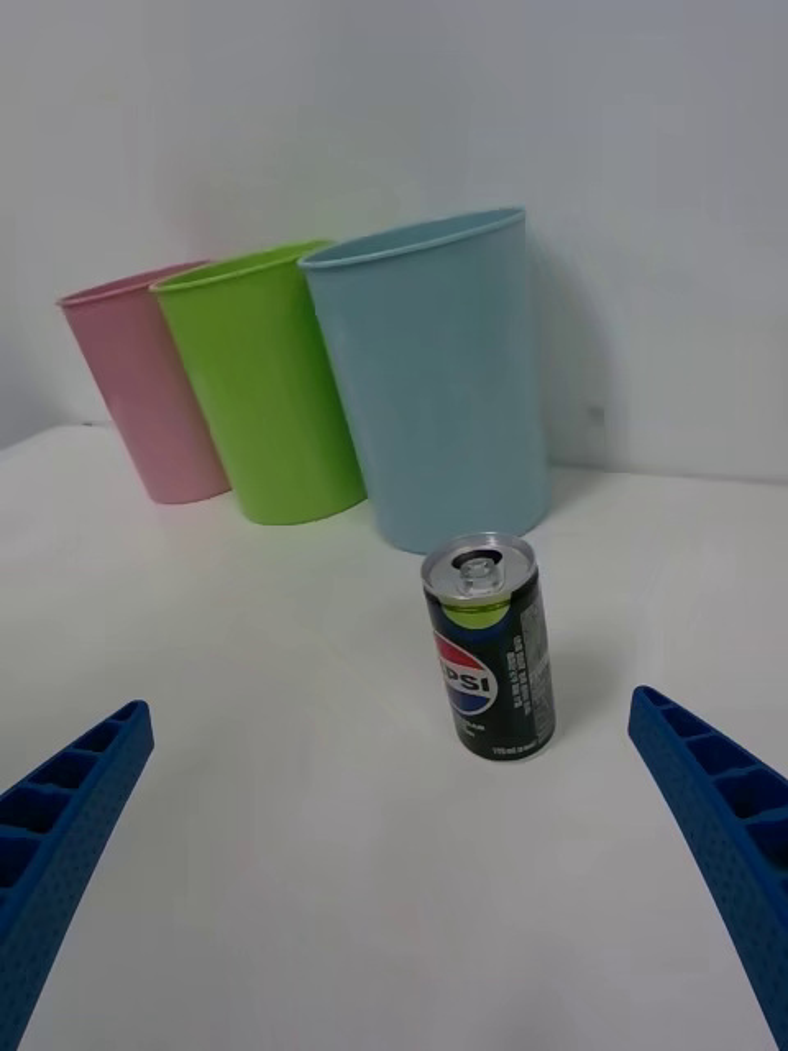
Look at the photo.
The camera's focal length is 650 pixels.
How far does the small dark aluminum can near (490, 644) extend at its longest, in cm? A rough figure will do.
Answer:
11 cm end to end.
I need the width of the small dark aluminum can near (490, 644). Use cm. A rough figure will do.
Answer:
Around 5 cm across.
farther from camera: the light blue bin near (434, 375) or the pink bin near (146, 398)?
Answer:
The pink bin is deeper.
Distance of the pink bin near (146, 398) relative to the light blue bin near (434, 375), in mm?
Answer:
It comes to 341 mm.
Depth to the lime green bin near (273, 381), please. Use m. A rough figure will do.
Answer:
I'd say 0.53 m.
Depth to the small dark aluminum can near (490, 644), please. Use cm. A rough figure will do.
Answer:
Roughly 28 cm.
